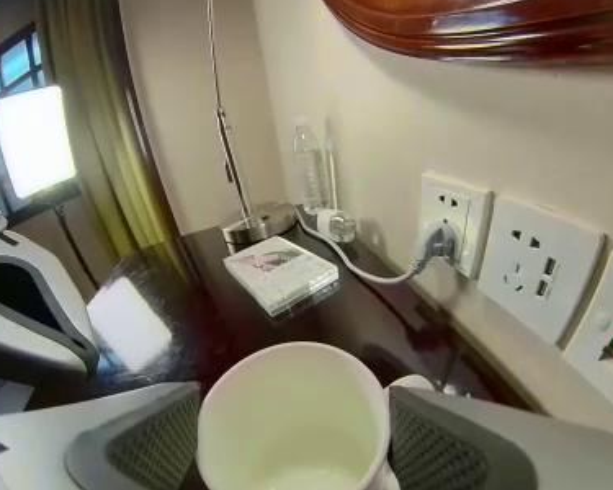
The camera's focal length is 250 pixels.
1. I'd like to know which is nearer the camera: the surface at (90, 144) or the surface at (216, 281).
The surface at (216, 281) is closer.
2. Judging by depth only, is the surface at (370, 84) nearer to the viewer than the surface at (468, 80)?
No
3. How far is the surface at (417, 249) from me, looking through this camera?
24.7 centimeters, roughly.
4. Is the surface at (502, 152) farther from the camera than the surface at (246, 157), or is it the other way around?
The surface at (246, 157), by depth.
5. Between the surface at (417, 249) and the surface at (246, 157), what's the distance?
I get 108.1 centimeters.
